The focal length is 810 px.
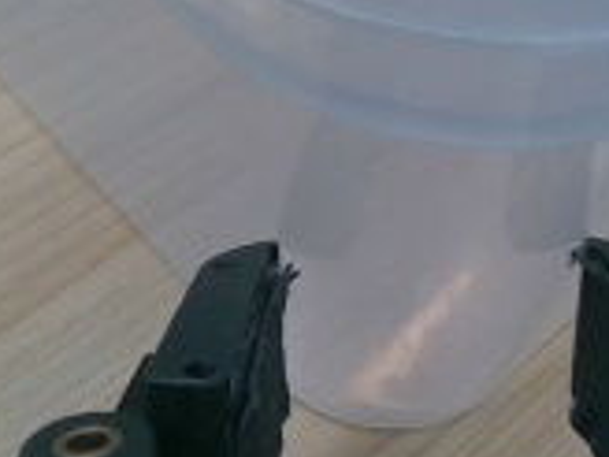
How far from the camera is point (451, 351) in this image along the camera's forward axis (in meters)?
0.147

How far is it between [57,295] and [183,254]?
0.026 meters

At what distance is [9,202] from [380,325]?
85mm

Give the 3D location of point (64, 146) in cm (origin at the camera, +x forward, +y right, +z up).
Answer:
(18.3, -5.3, 1.8)

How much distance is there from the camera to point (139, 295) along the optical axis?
0.162m

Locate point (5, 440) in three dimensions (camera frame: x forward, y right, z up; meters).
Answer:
(0.146, -0.053, -0.038)

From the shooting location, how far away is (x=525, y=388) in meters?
0.150

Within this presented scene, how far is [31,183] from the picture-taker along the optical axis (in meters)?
0.178

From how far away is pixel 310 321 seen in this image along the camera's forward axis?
14.6 cm

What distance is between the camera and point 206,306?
3.42 inches

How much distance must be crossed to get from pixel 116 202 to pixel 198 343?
0.100m

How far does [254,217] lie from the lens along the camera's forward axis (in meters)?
0.166

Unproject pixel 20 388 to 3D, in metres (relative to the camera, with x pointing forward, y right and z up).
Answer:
(0.151, -0.052, -0.030)

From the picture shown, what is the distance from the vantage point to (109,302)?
16.1 centimetres

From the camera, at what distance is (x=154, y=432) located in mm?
72

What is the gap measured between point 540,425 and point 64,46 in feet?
0.435
